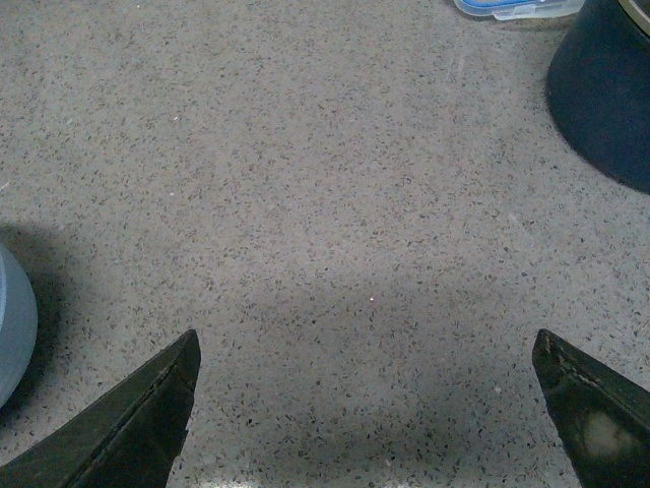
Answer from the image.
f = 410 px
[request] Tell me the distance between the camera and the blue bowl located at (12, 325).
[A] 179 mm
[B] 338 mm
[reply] [A] 179 mm
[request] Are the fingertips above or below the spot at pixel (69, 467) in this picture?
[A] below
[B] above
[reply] [B] above
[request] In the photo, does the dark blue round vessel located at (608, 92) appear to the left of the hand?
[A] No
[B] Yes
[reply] [A] No
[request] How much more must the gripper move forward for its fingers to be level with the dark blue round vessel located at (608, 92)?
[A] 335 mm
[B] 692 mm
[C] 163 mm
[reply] [C] 163 mm
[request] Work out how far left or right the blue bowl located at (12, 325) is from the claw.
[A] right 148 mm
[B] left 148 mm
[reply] [B] left 148 mm
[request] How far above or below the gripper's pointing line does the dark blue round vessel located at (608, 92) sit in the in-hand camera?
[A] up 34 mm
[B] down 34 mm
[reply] [A] up 34 mm
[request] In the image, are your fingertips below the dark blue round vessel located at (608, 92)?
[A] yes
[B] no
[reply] [A] yes
